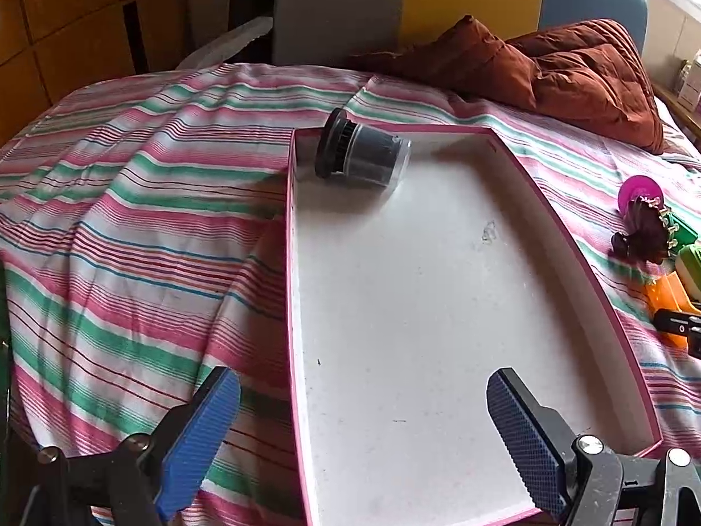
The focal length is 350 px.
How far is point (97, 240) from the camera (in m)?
0.23
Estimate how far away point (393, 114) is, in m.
0.36
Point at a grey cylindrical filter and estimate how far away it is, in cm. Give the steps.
Position in the image: (360, 155)
Edge pixels: (319, 139), (403, 166)
Size in the image = sqrt((403 - 319)**2 + (166 - 139)**2) = 88 px
True size ~ 6.4 cm
Depth = focal length * true size / size in the image = 350 * 6.4 / 88 = 25.5 cm
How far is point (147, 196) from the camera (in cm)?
27.3
